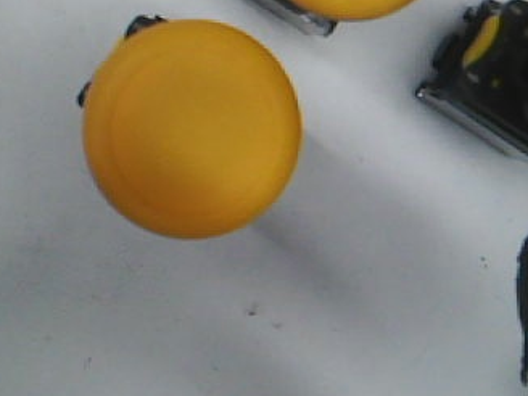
### What gripper opening do I need for the yellow button seen at 190,134? No need to be exact.
0.04 meters

### Give the depth of the yellow button seen at 190,134 relative to the camera. No need to be exact.
0.13 meters

